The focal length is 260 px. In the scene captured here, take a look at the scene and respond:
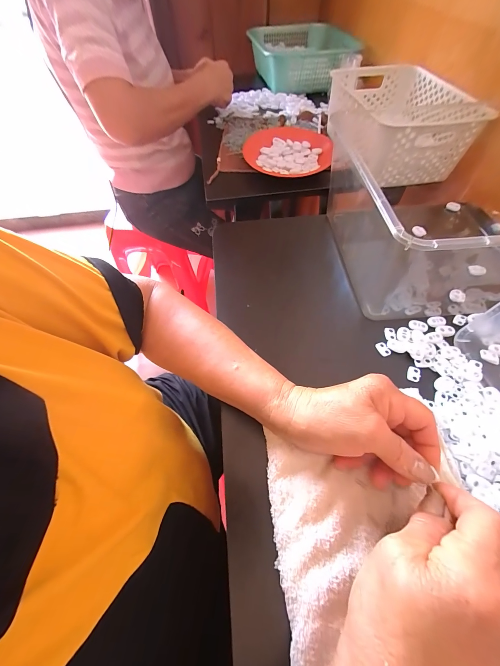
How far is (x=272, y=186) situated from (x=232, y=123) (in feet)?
1.032

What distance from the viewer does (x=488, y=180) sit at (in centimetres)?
44.0

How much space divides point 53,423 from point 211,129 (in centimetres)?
77.7

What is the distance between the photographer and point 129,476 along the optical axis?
196 millimetres

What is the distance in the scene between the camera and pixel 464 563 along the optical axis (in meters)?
0.133

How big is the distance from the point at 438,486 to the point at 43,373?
0.291 metres

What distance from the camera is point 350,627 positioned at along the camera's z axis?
0.148 m

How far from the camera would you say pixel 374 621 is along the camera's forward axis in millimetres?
140

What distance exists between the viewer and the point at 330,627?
18.3 centimetres

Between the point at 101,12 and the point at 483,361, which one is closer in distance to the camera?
the point at 483,361

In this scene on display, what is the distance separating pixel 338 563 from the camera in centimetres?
20.2

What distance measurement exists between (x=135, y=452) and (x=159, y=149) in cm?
75.0

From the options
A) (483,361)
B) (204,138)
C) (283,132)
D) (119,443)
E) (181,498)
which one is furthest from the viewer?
(204,138)

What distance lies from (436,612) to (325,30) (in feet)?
4.624

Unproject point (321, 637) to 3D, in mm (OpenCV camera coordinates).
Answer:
(50, 211, 180)

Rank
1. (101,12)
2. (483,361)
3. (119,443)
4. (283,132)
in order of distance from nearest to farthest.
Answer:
(119,443)
(483,361)
(101,12)
(283,132)

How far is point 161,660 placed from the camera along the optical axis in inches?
7.65

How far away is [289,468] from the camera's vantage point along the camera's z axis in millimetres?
240

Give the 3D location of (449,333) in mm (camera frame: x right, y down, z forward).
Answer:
(254, 1, 331)

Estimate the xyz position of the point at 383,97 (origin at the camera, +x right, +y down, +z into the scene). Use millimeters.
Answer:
(334, -587, 647)

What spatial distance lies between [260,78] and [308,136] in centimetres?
48.1

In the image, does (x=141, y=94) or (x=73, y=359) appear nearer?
(x=73, y=359)

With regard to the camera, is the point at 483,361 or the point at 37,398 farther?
the point at 483,361
